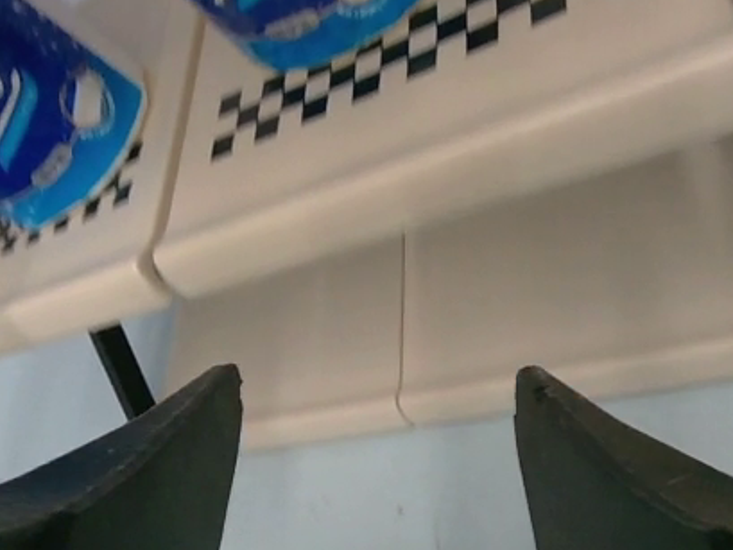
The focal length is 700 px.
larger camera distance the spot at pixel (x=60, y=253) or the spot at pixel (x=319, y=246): The spot at pixel (x=60, y=253).
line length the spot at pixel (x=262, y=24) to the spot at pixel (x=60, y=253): 16.1 cm.
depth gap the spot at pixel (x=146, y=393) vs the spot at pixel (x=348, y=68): 29.4 cm.
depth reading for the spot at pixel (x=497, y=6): 24.4 cm.
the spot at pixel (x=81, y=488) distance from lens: 8.3 cm.
